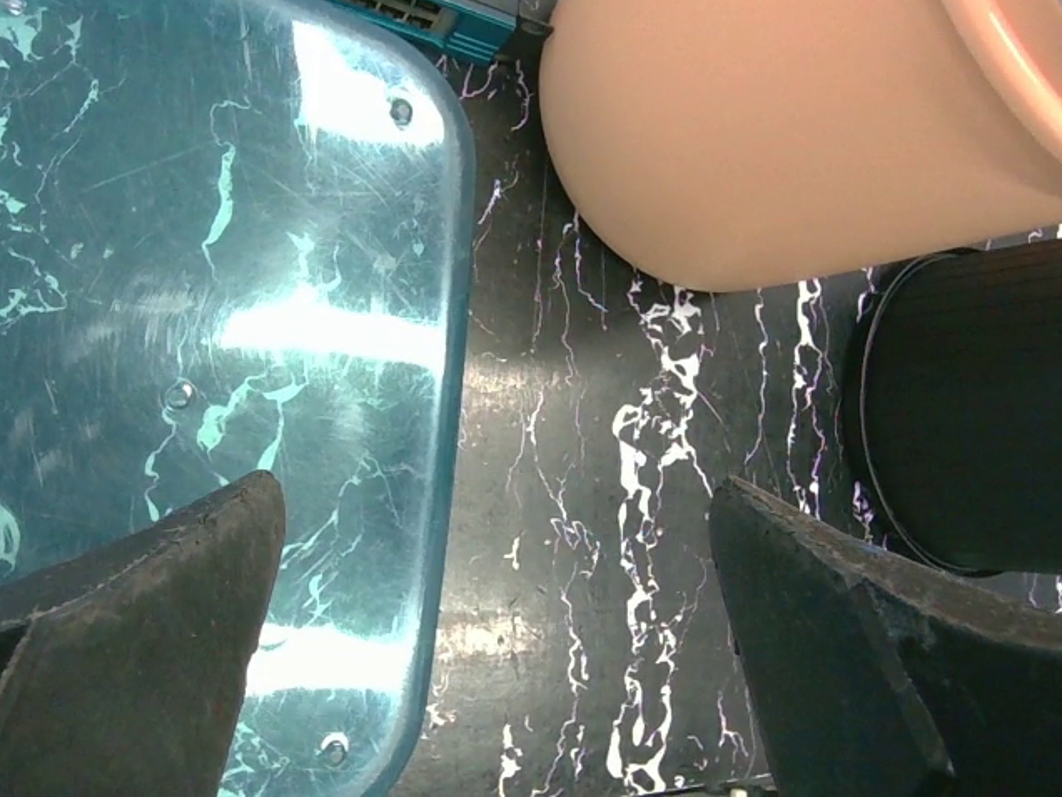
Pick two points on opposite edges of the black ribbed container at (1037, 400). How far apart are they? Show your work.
True size ≈ 19.8 cm
Opposite edges: (1036, 244), (1036, 570)
Size in pixels = 570 - 244 = 326 px
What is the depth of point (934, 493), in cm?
44.6
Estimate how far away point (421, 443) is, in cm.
27.4
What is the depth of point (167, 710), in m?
0.099
